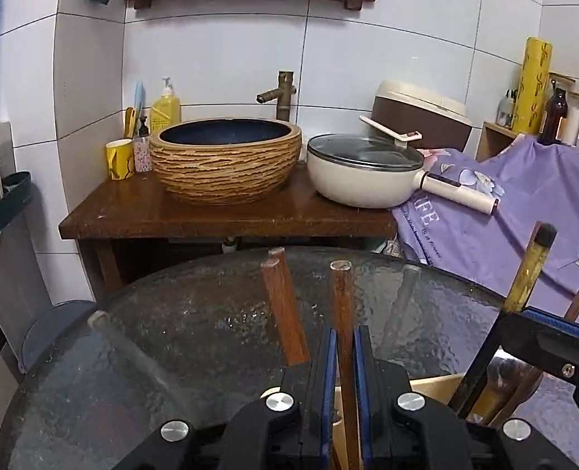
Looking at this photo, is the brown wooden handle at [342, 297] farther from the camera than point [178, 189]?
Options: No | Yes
No
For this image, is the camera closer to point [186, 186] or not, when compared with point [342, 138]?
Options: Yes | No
Yes
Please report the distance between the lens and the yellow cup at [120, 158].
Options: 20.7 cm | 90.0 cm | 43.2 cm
90.0 cm
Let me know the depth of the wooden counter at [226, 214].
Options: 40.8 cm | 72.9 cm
72.9 cm
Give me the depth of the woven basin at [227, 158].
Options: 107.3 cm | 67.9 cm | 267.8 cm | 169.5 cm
67.9 cm
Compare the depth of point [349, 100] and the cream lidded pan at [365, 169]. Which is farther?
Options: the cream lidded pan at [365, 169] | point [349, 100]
point [349, 100]
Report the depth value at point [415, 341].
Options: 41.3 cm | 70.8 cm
41.3 cm
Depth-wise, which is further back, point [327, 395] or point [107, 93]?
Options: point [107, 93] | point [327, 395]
point [107, 93]
